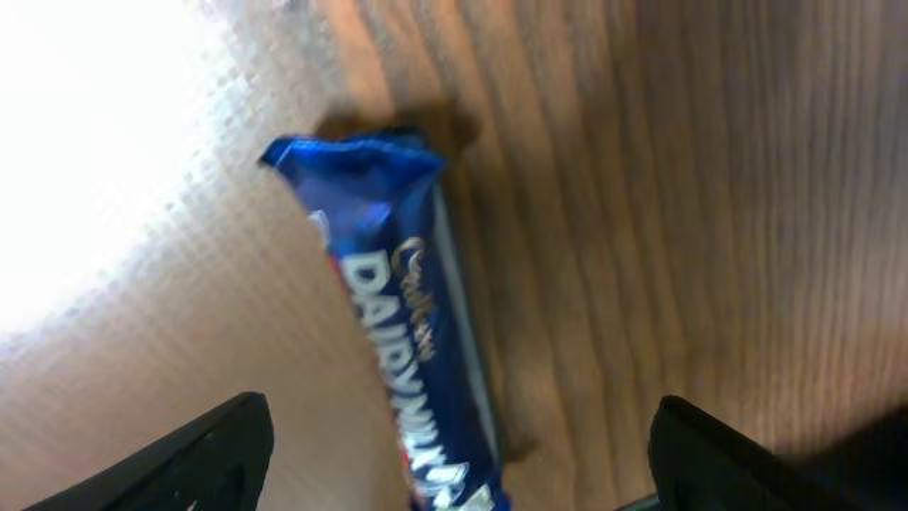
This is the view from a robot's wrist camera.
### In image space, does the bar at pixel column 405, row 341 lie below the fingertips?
No.

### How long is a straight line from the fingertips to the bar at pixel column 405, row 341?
Close to 0.8 in.

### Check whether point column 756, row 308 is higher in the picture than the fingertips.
Yes.

